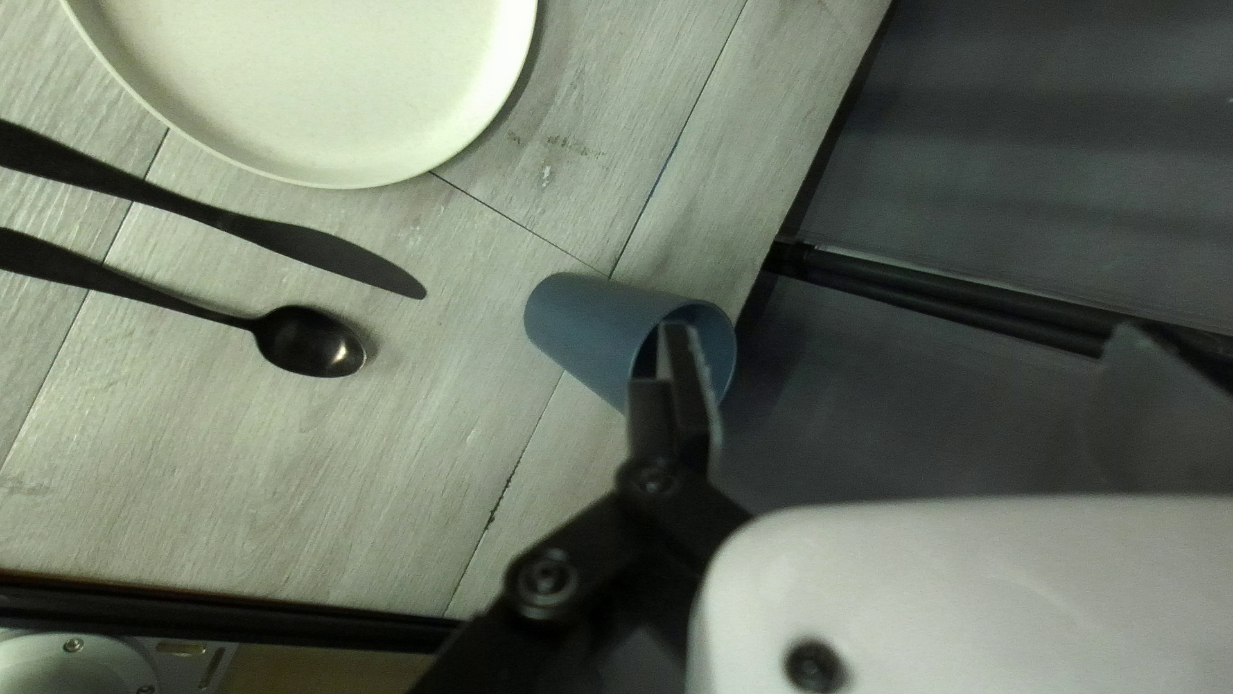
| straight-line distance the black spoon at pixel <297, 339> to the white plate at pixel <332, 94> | 15 centimeters |
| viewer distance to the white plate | 41 centimeters |
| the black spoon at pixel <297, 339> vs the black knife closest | the black knife |
